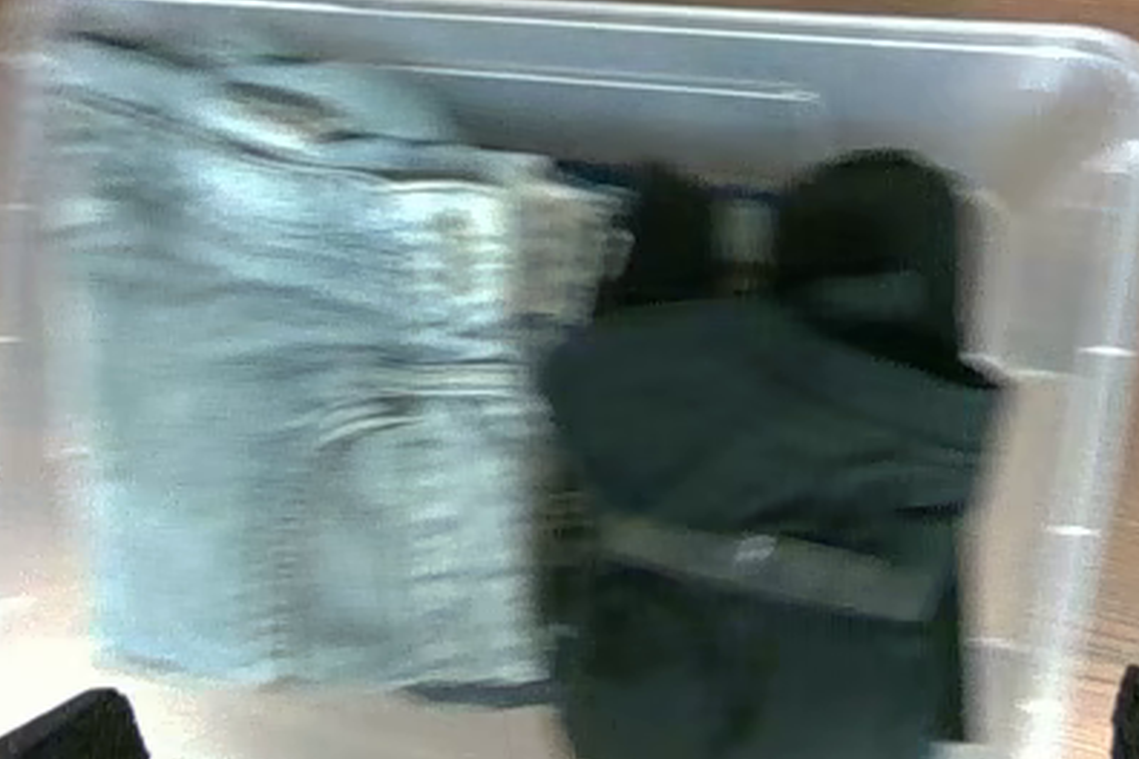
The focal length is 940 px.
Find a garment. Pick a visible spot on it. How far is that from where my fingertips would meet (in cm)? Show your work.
Where the fingertips would meet: at (585, 741), depth ≈ 9.5 cm
Garment: at (329, 268), depth ≈ 36.2 cm
Forward = object depth − fingertip depth = 36.2 − 9.5 = 26.7 cm
Right of the fingertips ≈ -10.0 cm
Down from the fingertips ≈ -8.5 cm
Distance = √(forward² + right² + down²) = √(26.7² + (-10.0)² + (-8.5)²) = 29.8 cm
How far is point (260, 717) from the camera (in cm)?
42.7
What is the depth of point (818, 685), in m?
0.272
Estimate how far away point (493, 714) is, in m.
0.412
